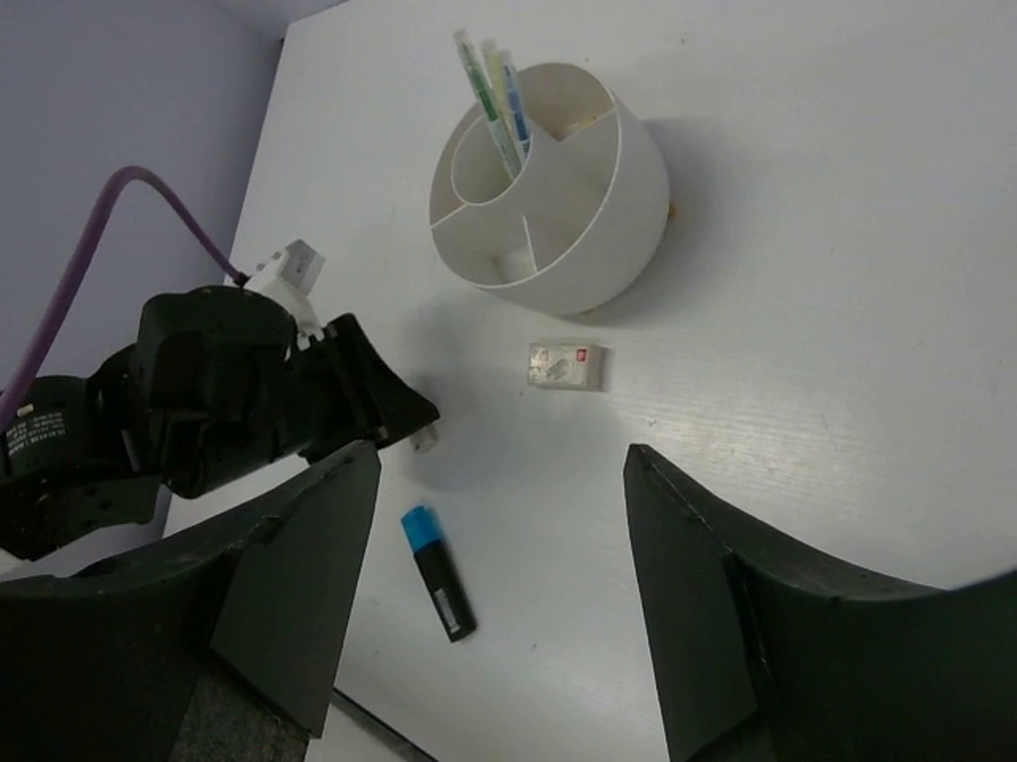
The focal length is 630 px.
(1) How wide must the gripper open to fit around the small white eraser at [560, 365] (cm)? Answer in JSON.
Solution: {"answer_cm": 3.0}
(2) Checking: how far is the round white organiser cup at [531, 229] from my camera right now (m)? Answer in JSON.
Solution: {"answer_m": 0.375}
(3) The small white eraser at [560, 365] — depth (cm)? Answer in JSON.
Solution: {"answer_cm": 43.7}
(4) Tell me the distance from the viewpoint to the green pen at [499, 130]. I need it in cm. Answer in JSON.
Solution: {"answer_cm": 37.3}
